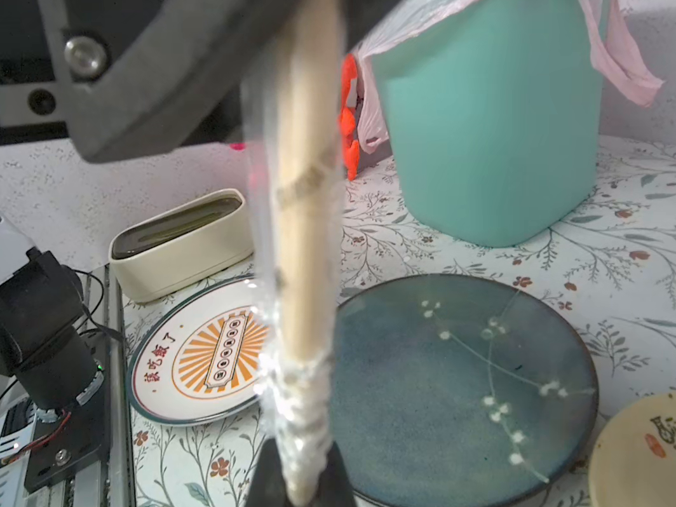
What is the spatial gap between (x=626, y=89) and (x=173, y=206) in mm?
638

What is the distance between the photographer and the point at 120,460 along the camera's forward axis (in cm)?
36.0

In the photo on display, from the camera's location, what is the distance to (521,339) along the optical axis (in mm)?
355

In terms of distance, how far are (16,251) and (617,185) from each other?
0.642 meters

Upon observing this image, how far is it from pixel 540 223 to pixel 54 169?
2.229 ft

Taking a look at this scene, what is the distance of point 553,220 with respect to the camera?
19.22 inches

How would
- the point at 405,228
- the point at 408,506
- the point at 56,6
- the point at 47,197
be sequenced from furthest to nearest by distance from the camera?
the point at 47,197 → the point at 405,228 → the point at 408,506 → the point at 56,6

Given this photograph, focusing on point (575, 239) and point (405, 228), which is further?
point (405, 228)

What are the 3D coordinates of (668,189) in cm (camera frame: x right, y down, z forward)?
(36.1, -6.8, 50.2)

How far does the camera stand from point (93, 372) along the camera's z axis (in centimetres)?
42.3

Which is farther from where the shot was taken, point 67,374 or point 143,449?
point 67,374

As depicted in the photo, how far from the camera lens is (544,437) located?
0.930 feet

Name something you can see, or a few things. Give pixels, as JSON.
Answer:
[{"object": "clear packaging", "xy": [293, 411]}]

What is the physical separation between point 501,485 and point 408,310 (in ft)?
0.550

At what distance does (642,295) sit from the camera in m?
0.387

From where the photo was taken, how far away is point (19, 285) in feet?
1.143

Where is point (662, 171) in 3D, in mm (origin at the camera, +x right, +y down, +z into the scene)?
(378, -92, 534)

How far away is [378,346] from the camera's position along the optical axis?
387 millimetres
